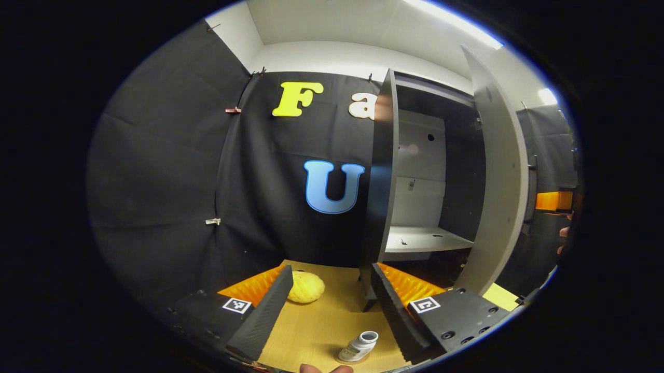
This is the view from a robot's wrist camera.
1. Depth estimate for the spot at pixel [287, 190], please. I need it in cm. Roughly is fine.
about 86 cm
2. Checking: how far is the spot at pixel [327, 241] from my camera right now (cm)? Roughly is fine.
about 88 cm
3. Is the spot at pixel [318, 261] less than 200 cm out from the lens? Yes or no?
yes
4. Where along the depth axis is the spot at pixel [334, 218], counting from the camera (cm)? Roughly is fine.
about 88 cm
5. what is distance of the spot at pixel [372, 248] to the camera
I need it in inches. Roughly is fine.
about 19 in
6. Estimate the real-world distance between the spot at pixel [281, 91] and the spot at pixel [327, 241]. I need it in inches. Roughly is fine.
about 42 in
